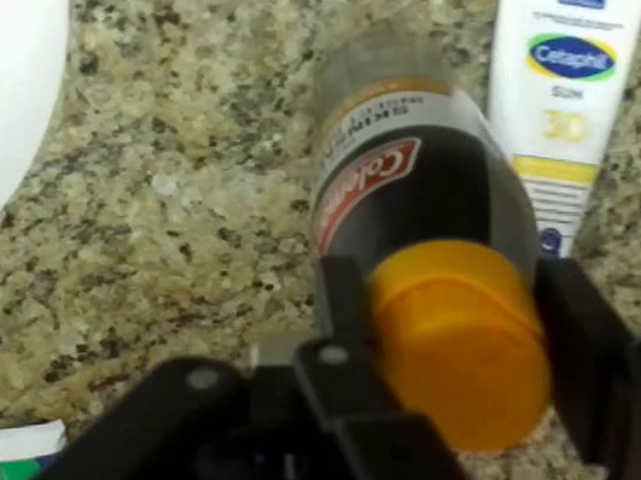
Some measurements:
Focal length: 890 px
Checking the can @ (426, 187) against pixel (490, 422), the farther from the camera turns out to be the can @ (426, 187).
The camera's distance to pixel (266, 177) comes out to 36.5cm.
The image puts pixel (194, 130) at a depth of 35.6cm.
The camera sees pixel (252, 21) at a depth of 34.2cm.
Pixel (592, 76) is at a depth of 34.8cm.
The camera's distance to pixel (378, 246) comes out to 16.9cm.
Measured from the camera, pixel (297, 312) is 38.9cm away.
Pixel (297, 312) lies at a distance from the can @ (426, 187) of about 21.5cm.
